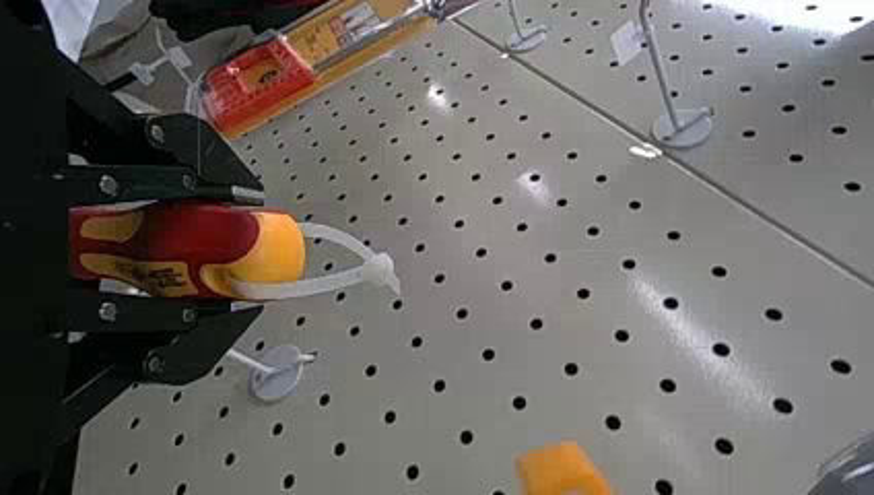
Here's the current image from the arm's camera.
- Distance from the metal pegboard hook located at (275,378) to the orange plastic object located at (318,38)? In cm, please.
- Approximately 24.6 centimetres.
